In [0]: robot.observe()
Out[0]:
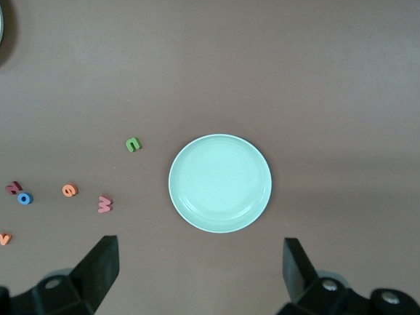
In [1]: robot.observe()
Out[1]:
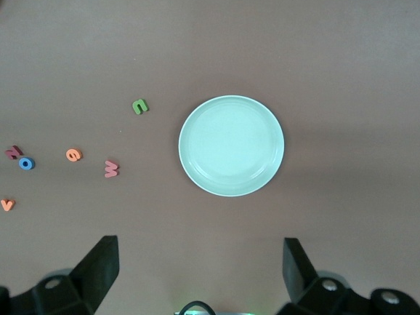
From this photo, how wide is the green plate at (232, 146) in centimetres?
Something like 20.0 cm.

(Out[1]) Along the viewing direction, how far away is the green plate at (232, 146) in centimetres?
Somewhere near 54.8 cm.

